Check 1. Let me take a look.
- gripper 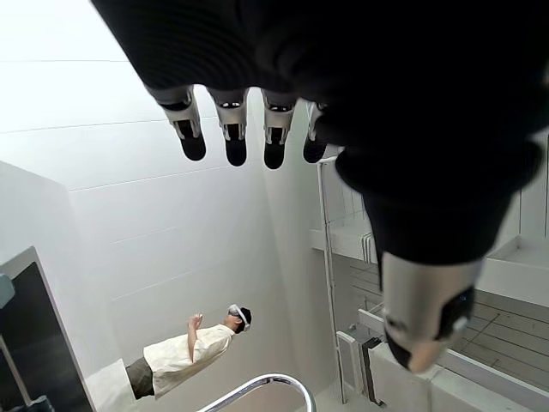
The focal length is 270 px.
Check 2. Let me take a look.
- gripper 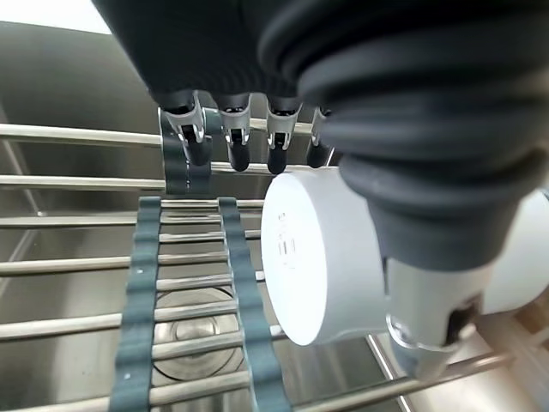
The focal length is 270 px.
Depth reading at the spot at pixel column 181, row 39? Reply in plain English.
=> It's 6.8 centimeters away.
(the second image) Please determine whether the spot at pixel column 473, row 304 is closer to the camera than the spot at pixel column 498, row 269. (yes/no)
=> yes
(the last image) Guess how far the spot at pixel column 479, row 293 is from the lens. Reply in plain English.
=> It's roughly 6.1 centimeters from the lens.
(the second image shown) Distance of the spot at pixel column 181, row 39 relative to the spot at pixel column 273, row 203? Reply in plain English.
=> They're about 8.2 centimeters apart.
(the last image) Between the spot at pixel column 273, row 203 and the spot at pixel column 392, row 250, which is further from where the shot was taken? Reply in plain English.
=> The spot at pixel column 273, row 203.
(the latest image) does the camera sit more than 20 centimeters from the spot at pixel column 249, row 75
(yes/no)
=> no
